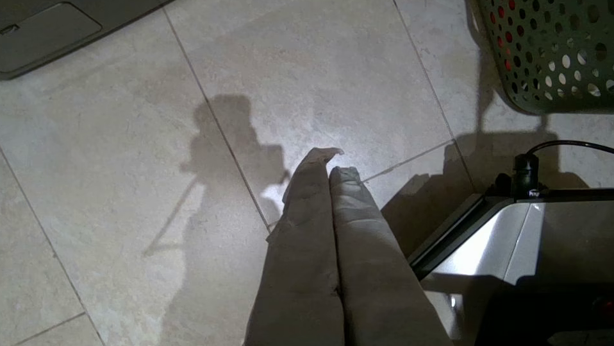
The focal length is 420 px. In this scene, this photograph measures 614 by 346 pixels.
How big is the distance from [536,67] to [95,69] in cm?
69.8

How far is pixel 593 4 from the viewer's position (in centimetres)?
45.8

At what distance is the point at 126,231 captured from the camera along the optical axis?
2.393 feet

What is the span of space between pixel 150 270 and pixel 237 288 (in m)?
0.16

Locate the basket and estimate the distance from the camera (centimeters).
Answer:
(571, 38), 50.9 centimeters

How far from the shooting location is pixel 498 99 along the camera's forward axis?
2.389 ft

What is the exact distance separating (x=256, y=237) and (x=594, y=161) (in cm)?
59.2

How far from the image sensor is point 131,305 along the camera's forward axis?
73.6 centimetres

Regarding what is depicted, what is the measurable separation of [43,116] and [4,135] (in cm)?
8.1

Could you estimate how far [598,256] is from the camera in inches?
18.15

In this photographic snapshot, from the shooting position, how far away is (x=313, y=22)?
717 mm

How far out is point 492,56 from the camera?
0.72 meters

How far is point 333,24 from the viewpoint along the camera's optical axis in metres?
0.72

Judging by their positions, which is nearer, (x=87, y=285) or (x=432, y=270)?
(x=432, y=270)

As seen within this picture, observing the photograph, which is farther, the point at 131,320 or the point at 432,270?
the point at 131,320

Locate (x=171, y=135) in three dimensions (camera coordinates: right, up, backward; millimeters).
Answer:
(-238, 65, -723)

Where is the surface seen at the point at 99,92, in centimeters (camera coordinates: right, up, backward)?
(-36.4, 14.0, -71.7)
